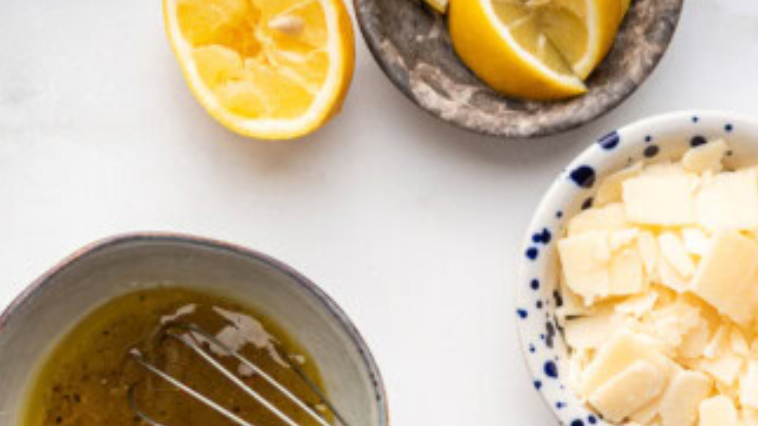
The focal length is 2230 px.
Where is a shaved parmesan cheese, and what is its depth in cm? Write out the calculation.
Position in the image: (735, 276)
Edge pixels: (726, 314), (742, 236)
Size in the image = √((742 − 726)² + (314 − 236)²) = 80 px
True size ≈ 2.5 cm
Distance from the camera = focal length × true size ÷ size in the image = 2230 × 2.5 ÷ 80 = 69.7 cm
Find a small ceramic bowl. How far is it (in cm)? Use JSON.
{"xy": [5, 413], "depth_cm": 74.2}
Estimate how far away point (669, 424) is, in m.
0.728
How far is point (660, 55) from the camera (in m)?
0.728
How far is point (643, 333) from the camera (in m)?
0.724
